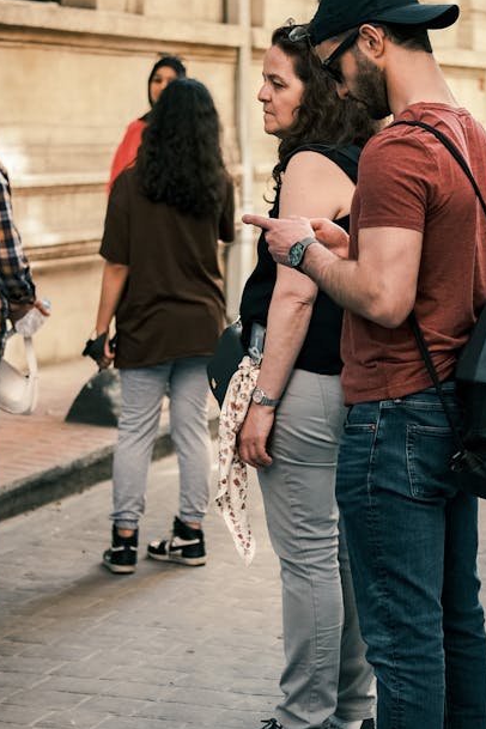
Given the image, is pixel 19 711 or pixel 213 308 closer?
pixel 19 711

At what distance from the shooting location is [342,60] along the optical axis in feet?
13.0

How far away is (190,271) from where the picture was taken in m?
7.06

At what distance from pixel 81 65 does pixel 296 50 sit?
7.27 metres

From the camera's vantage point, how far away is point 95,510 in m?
8.25

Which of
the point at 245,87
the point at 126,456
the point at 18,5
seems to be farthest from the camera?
the point at 245,87

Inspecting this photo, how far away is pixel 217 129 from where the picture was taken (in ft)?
22.5

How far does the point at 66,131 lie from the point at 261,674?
21.6 feet

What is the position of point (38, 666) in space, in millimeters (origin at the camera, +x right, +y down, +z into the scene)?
(-679, 1004, 5815)

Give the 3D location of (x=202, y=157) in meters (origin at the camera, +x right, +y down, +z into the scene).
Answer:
(-0.16, -0.81, 6.83)

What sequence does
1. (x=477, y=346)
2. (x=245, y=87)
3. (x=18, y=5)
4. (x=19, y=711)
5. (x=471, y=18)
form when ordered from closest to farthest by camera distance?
(x=477, y=346)
(x=19, y=711)
(x=18, y=5)
(x=245, y=87)
(x=471, y=18)

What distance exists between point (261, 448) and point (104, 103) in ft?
25.4

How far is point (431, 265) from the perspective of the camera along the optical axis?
3882 mm

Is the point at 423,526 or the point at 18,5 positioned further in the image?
the point at 18,5

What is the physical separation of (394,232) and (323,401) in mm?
1004

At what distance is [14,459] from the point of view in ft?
28.3

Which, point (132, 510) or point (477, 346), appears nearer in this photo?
point (477, 346)

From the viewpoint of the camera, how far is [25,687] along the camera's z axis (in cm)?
559

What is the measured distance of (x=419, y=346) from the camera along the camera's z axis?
3899mm

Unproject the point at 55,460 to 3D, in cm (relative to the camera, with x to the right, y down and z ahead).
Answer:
(-92, 47, 859)

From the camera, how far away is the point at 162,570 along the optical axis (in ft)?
23.3

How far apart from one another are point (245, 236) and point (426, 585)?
9.52m

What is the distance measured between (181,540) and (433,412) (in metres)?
3.37
